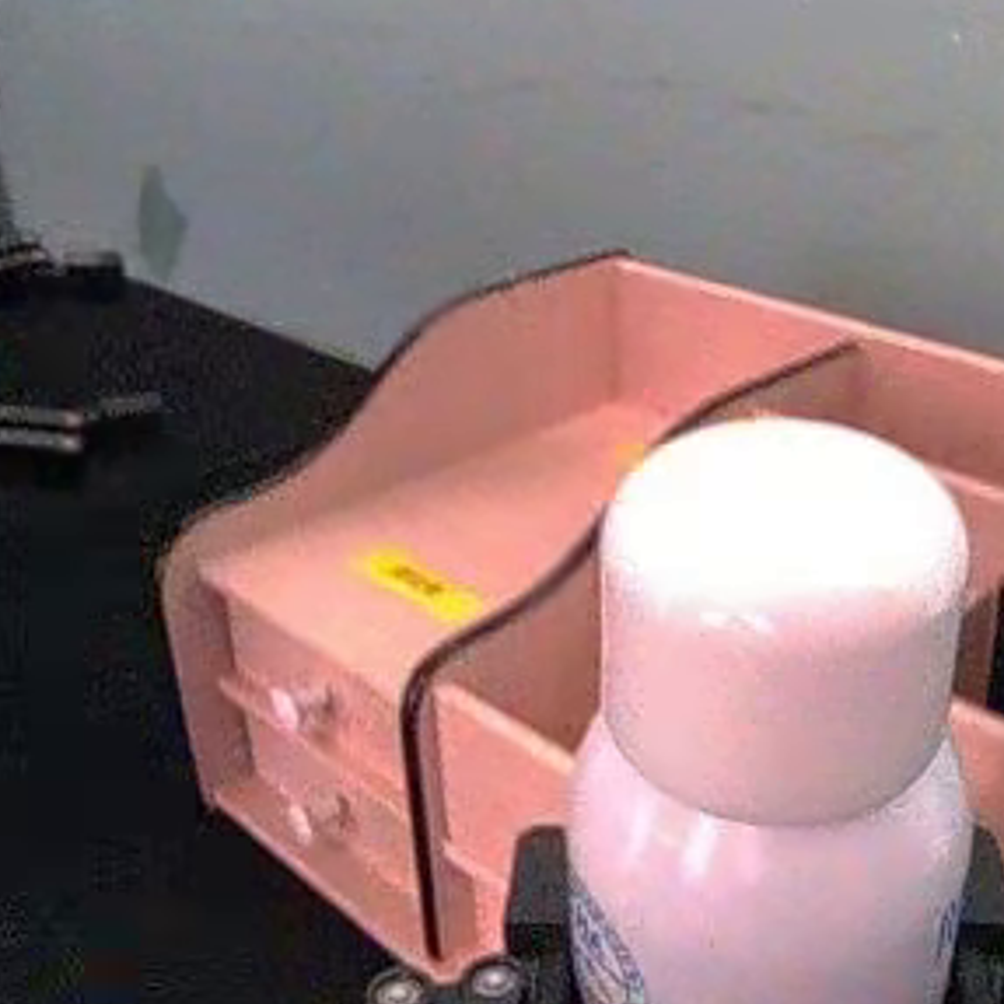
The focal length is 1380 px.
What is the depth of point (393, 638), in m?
0.37
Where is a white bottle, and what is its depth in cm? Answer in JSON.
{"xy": [764, 813], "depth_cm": 12.0}
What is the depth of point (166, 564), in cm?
39.5
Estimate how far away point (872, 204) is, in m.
0.53
